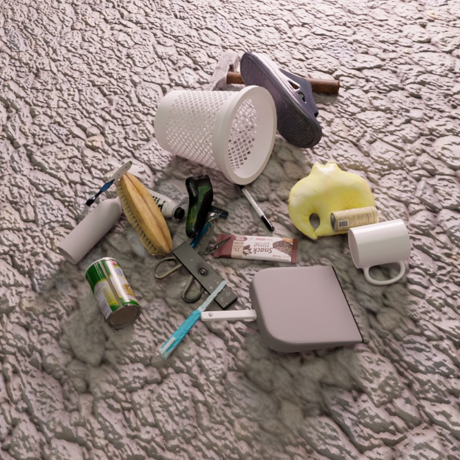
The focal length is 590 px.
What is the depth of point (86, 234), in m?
1.165
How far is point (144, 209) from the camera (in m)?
1.137
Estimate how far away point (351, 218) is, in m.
1.058
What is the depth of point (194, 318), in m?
1.033
